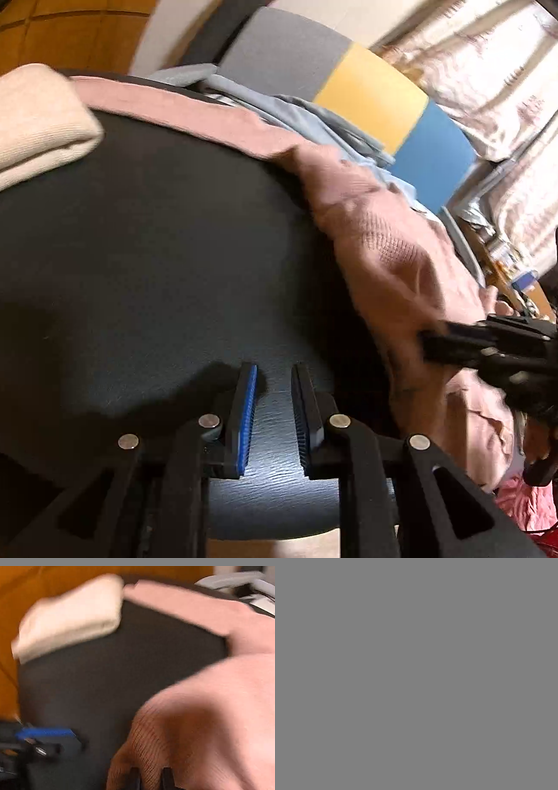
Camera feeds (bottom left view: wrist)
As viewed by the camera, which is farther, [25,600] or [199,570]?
[199,570]

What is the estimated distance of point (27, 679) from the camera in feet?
1.001

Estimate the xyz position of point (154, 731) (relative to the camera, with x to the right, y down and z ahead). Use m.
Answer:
(0.010, 0.031, 0.110)

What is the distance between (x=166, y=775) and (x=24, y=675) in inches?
13.22

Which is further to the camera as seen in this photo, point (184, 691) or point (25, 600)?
point (25, 600)

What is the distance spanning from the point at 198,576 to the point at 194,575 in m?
0.044

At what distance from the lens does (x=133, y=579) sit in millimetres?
596

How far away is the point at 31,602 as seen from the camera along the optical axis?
0.778m

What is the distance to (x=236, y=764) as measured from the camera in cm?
9.8

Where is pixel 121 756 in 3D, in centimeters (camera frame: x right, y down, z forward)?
(-1.1, 4.9, 11.2)

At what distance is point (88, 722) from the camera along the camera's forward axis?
0.661 feet

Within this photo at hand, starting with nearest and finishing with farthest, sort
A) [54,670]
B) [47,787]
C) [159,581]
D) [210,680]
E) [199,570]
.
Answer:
[210,680], [47,787], [54,670], [159,581], [199,570]

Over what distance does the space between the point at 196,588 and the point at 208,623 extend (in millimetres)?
222

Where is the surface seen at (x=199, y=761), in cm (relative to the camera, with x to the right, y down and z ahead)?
(3.8, 5.0, 10.4)

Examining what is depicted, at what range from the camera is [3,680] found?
2.825 ft

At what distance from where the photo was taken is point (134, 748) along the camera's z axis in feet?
0.352

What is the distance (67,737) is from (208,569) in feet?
5.008

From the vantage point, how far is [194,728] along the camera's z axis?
0.114 meters

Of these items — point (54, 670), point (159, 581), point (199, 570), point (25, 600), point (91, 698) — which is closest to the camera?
point (91, 698)

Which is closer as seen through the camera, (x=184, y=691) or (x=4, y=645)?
(x=184, y=691)

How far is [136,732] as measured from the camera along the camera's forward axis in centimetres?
11.2

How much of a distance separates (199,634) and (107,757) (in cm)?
21.4
